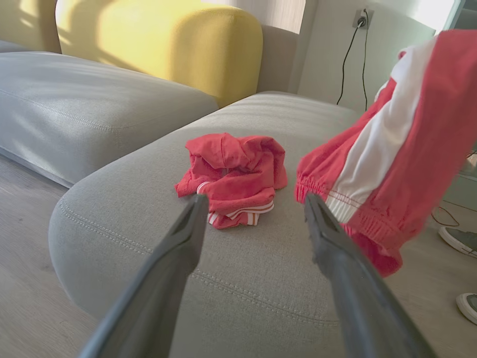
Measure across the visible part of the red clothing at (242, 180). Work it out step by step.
Actual span ≈ 18.6 cm
Opposite edges: (180, 180), (286, 180)
Apparent span = 286 - 180 = 106 px
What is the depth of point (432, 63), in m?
0.135
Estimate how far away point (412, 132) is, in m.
0.132
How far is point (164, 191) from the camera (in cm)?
40.8
